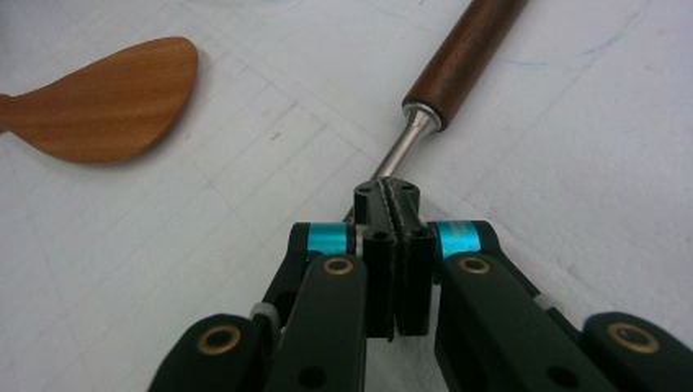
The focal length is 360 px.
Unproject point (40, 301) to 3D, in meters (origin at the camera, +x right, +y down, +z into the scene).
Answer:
(-0.119, 0.041, 0.136)

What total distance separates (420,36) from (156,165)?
0.407 ft

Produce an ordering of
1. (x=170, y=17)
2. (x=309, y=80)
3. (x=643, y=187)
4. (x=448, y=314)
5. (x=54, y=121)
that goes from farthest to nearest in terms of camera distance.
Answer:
(x=170, y=17), (x=54, y=121), (x=309, y=80), (x=643, y=187), (x=448, y=314)

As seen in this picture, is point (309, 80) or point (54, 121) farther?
point (54, 121)

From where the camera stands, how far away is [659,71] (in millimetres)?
110

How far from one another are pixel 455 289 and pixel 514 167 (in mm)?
62

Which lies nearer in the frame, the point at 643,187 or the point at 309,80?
the point at 643,187

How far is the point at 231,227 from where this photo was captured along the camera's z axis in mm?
127

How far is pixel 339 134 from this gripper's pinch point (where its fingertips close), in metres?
0.037

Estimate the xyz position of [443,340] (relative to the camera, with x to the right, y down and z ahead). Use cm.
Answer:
(2.0, 2.9, 7.2)

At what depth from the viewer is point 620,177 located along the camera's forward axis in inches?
3.88

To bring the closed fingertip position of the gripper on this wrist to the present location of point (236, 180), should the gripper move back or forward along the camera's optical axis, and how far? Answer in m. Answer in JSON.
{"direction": "forward", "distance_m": 0.024}

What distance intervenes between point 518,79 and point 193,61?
14.0cm

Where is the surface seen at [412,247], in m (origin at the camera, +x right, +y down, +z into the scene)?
(0.013, 0.011, 0.073)

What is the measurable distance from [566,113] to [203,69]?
0.518 ft

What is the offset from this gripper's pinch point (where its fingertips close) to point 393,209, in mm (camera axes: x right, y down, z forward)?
(2, -3, -27)

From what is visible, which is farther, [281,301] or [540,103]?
[540,103]

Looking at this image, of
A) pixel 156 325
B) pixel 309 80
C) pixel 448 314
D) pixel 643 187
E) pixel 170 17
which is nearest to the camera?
pixel 448 314

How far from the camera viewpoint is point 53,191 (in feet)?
0.539

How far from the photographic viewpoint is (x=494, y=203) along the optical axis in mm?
105

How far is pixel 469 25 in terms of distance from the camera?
12.1 cm

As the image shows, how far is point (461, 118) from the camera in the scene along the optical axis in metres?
0.121

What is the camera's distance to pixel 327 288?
60 mm

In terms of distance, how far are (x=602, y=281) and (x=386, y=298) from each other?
0.057m

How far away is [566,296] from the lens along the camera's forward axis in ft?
0.293

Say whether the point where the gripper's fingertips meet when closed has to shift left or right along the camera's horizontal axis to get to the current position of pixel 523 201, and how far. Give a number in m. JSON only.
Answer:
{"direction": "right", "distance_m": 0.043}

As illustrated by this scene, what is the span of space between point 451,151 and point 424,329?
0.200 ft
